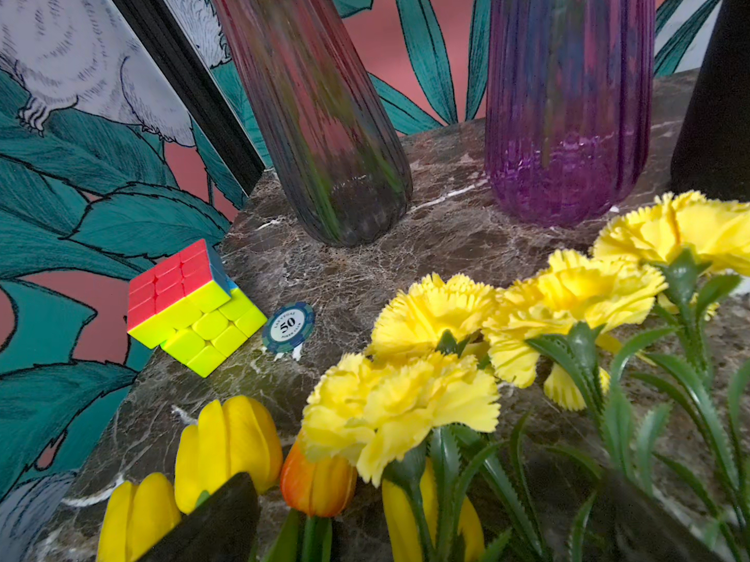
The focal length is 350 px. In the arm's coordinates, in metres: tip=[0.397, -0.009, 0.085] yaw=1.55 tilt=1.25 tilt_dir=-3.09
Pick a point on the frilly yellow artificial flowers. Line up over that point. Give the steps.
Frilly yellow artificial flowers: at (420, 410)
Going straight down, the gripper lands at: (445, 518)
Gap right in the picture ≈ 0.000 m
Gap up in the picture ≈ 0.020 m
Picture right, in the arm's axes = (cos(yaw), sin(yaw)) = (cos(1.55), sin(1.55)) = (0.021, 1.000)
Picture up, in the arm's axes = (-sin(yaw), cos(yaw)) = (-1.000, 0.021)
Move = gap right * picture right + gap up * picture up = 0.000 * (0.021, 1.000) + 0.020 * (-1.000, 0.021) = (-0.020, 0.000) m
Goal = tip + move = (0.397, -0.009) + (-0.020, 0.000) = (0.377, -0.009) m
Length of the move = sqrt((-0.020)^2 + 0.000^2) = 0.02000 m
Lined up before moving (within 0.02 m)? 0.02000 >= 0.02, so no
